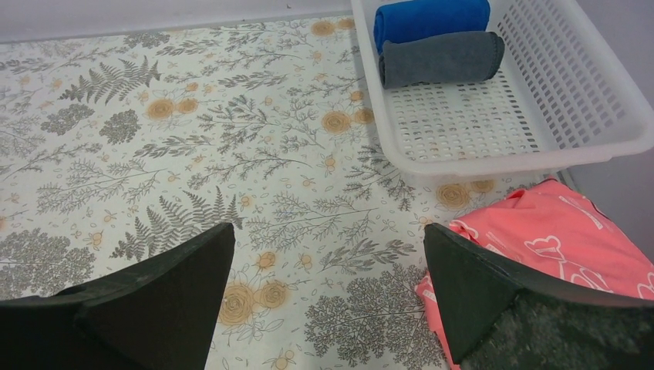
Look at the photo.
Query: Teleop check — nudging the hand 100 millimeters forward, would it still be short of the white basket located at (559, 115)?
Result: Yes
Query: What's the lateral misalignment of the white basket relative to the jaws? I need it in millimeters. A rough figure will do. Just the number. Use signs: + is left.
Result: -283
